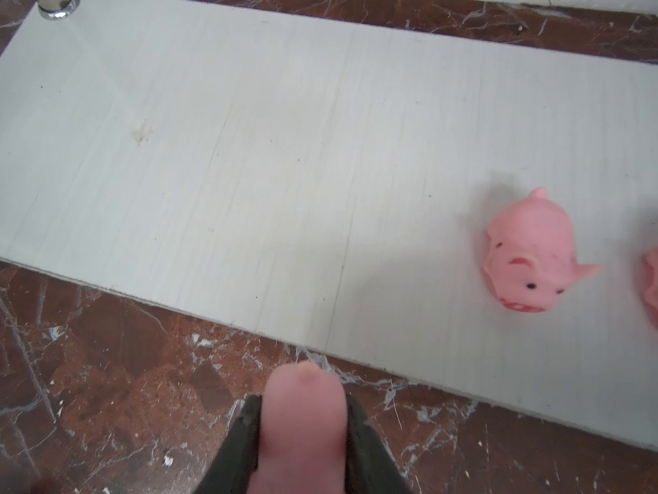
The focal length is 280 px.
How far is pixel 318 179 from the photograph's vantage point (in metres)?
0.160

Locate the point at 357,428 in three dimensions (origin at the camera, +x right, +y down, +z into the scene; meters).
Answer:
(0.007, 0.046, 0.077)

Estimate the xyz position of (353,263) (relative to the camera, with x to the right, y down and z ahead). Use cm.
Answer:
(1.2, 0.8, 14.6)

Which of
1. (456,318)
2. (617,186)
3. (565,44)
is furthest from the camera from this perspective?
(565,44)

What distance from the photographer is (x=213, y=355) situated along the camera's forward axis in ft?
0.626

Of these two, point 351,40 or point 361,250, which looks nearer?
point 361,250

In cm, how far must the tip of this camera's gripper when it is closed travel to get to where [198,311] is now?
7.2

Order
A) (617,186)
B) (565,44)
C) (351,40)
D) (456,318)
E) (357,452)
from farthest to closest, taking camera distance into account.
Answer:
(565,44) → (351,40) → (617,186) → (456,318) → (357,452)

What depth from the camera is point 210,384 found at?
7.30 inches

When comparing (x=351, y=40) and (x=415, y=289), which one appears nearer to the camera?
(x=415, y=289)

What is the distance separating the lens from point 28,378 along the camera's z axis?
0.583 ft

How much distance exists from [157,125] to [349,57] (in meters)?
0.130

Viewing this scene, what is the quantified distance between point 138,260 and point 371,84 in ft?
0.557

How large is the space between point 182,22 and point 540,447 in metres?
0.356

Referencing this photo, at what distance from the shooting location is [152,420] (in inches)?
6.95

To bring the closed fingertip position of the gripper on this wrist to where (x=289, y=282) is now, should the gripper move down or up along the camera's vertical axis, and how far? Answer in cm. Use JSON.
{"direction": "up", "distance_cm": 3.4}

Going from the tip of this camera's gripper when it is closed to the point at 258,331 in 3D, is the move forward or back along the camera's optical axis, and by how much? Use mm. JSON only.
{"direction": "forward", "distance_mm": 41}

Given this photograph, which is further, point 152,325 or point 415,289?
point 152,325

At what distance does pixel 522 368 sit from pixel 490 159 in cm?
10.3

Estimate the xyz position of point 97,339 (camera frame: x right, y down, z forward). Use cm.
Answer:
(-17.2, 6.5, 18.8)

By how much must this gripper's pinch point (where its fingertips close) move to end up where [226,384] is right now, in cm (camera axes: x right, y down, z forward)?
(-6.0, 3.8, 9.3)

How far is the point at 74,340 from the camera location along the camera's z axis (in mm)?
187

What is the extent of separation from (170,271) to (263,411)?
3.72 inches

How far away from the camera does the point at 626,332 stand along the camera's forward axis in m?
0.145

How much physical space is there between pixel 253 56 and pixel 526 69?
0.565 ft

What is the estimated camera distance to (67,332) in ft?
0.617

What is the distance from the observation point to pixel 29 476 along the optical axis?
0.162m
